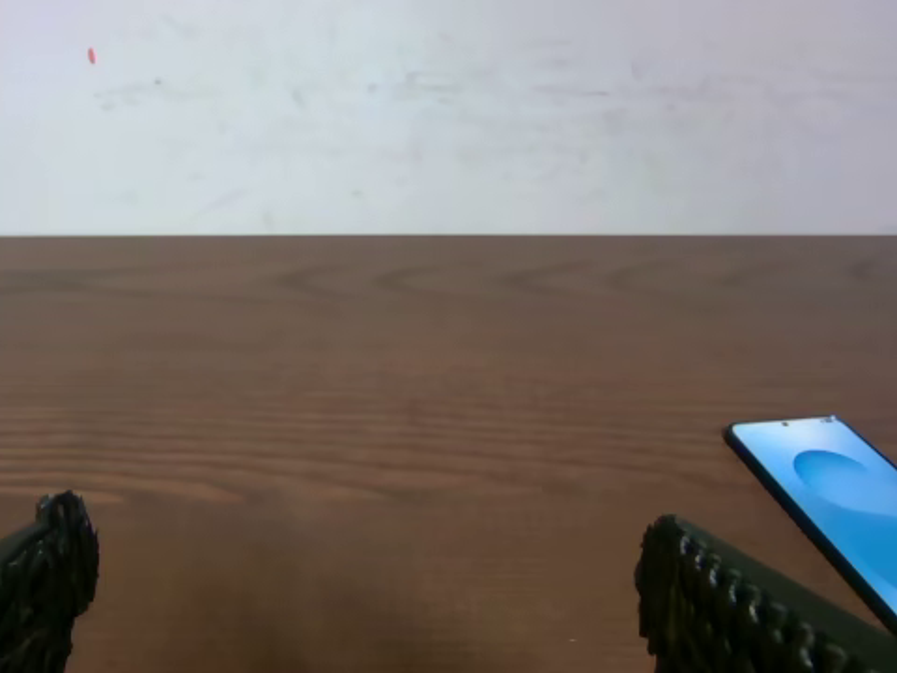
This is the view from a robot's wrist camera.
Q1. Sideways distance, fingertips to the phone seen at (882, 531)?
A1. right 25.4 centimeters

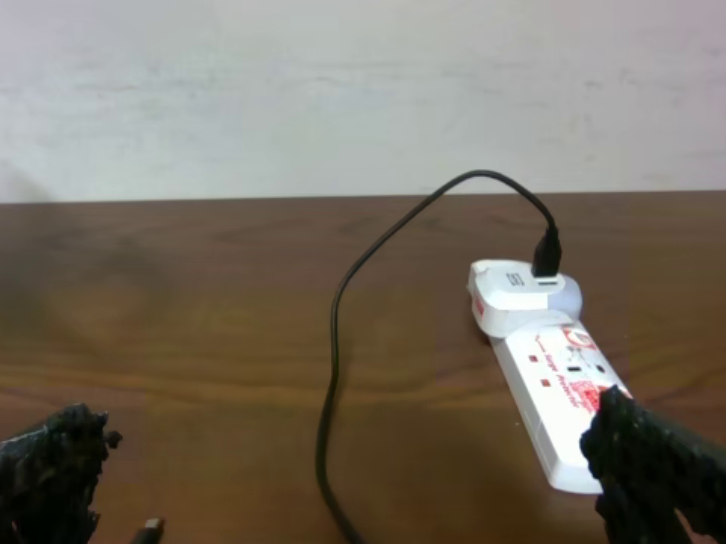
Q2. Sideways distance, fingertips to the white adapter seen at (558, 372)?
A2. right 13.6 centimeters

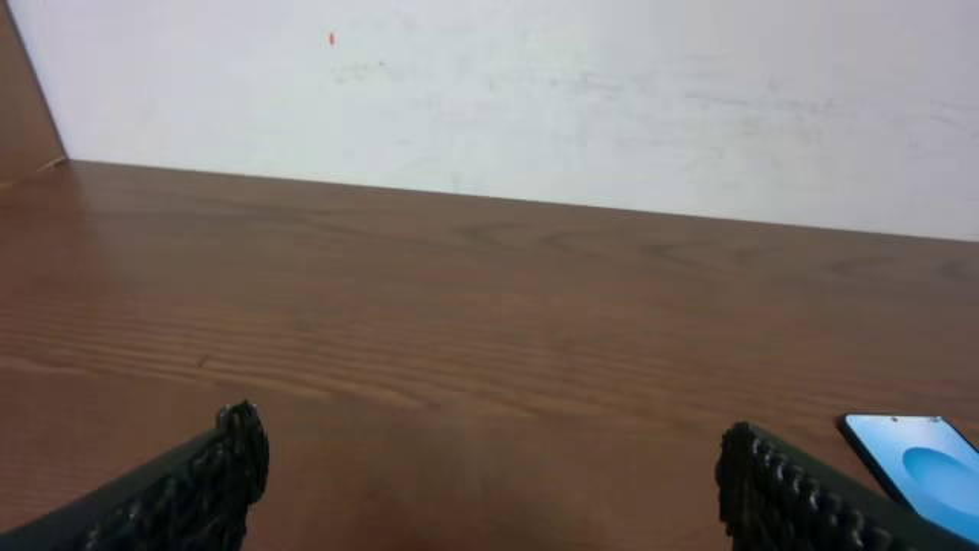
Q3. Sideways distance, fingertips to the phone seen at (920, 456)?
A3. right 26.3 centimeters

